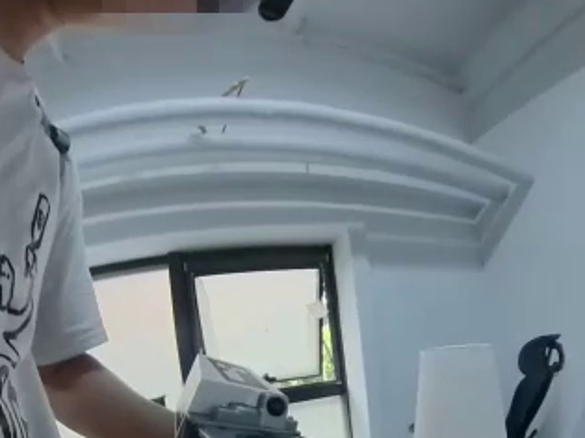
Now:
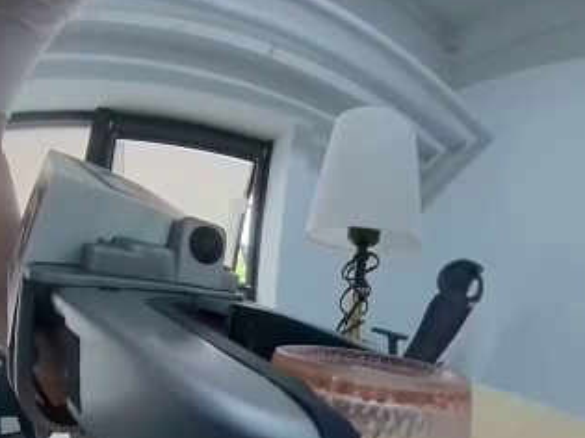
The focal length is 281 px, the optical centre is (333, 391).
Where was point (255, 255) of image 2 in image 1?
[339, 349]
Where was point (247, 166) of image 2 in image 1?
[314, 273]
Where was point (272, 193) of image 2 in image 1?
[343, 295]
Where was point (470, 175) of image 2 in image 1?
[522, 224]
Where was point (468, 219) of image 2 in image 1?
[532, 271]
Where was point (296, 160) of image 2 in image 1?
[358, 262]
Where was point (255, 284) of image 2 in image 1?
[344, 380]
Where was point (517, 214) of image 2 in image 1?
[579, 257]
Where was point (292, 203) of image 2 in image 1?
[364, 305]
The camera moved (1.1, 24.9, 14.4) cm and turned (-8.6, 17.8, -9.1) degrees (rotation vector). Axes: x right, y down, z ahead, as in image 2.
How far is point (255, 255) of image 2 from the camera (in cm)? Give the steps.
Match in image 1: (339, 349)
Lens distortion: too large to triangulate
Depth ~ 145.8 cm
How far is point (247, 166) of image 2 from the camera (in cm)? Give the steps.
Match in image 1: (314, 273)
Lens distortion: too large to triangulate
Depth ~ 132.8 cm
